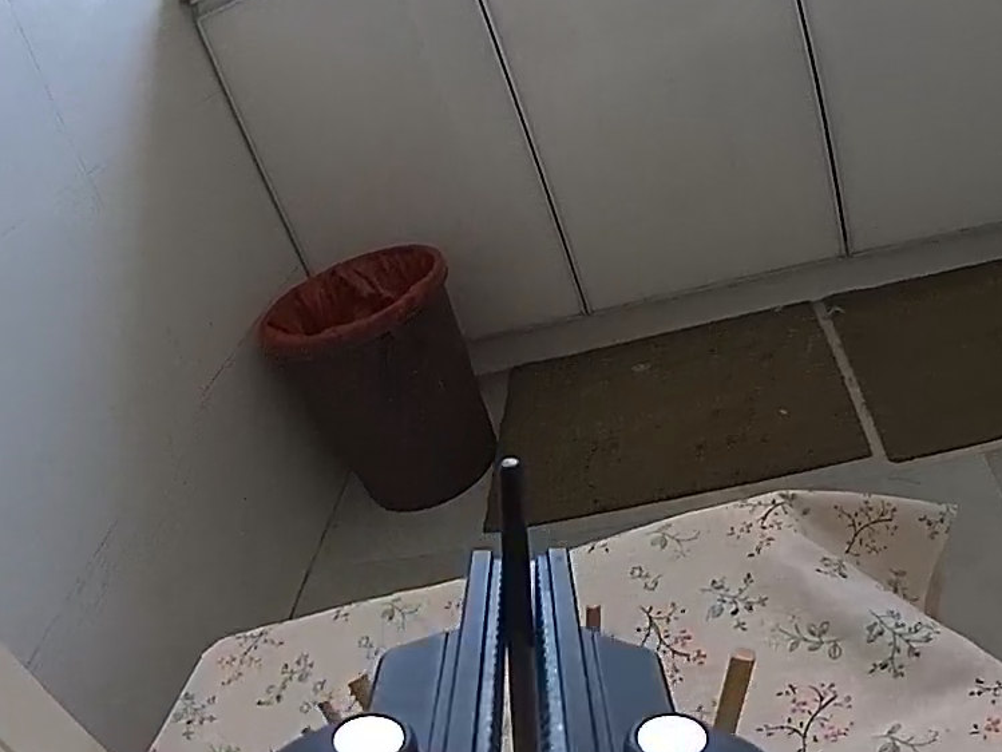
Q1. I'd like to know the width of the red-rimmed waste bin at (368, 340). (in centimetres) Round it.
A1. 22

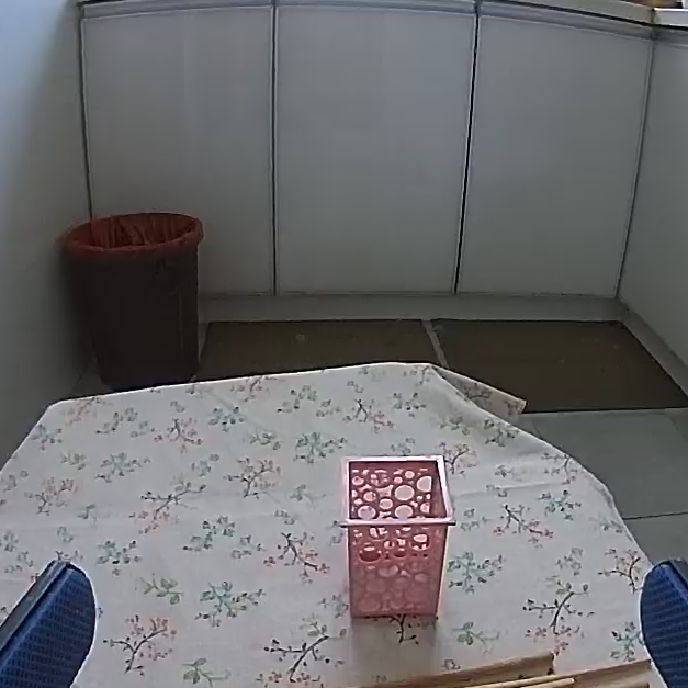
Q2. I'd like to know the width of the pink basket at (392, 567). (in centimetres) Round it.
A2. 7

